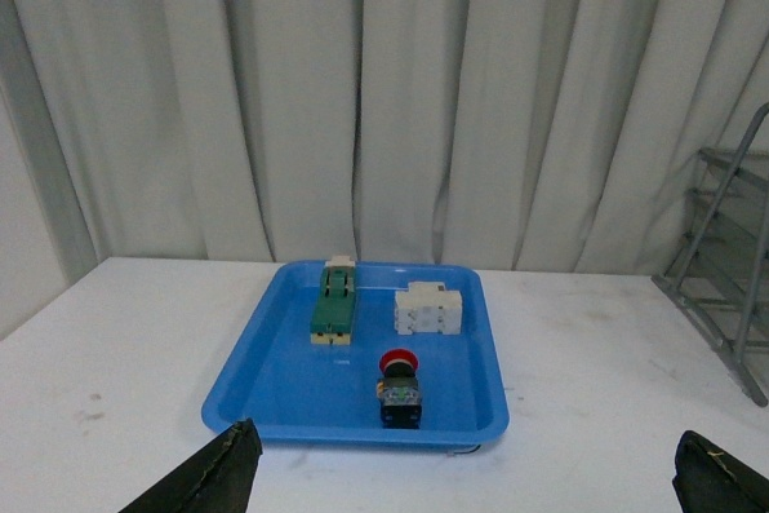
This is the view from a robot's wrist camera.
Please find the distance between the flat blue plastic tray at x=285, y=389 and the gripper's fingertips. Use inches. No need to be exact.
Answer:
17
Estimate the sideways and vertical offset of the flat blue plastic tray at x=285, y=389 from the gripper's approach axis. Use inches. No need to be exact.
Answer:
left: 5, down: 10
